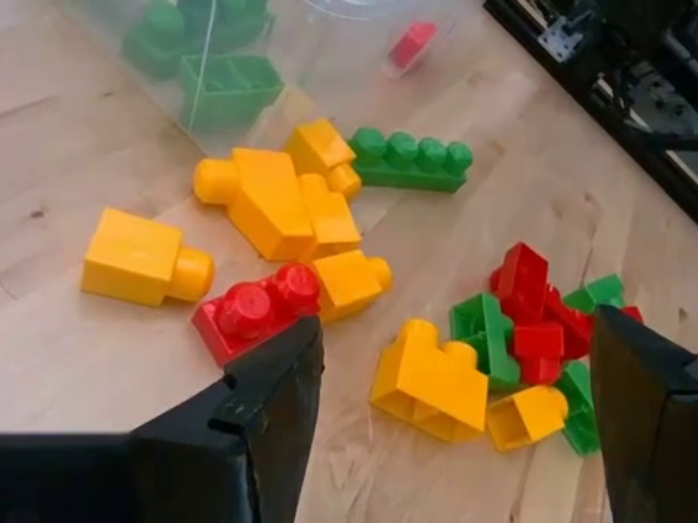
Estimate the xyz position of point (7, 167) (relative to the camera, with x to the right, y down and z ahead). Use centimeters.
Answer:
(-17.9, -4.9, 25.3)

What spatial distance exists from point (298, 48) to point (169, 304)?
152mm

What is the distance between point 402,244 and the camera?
14.53 inches

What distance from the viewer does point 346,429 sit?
270mm

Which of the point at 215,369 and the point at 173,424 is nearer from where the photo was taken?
the point at 173,424

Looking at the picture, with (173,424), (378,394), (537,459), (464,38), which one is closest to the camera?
(173,424)

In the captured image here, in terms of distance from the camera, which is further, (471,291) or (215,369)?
(471,291)

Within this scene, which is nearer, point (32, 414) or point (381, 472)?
point (32, 414)

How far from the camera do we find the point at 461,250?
402 millimetres

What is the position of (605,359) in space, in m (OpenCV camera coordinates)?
(0.049, 0.019, 0.087)

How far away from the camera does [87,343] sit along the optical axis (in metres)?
0.23

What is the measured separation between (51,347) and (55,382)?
0.02 meters

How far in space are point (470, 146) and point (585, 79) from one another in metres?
0.36

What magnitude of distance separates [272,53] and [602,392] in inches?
9.19

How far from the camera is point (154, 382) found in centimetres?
23.5

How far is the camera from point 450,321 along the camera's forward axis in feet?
1.16

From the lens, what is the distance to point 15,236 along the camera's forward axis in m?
0.24

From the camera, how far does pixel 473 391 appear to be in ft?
0.94

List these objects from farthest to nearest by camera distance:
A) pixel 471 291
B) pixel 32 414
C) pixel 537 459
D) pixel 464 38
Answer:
pixel 464 38, pixel 471 291, pixel 537 459, pixel 32 414

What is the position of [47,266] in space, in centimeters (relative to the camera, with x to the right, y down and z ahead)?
(-15.0, 0.3, 23.8)

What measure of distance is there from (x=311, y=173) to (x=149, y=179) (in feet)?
0.34

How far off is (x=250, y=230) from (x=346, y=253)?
0.201ft

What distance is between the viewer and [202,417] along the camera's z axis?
2.44 inches
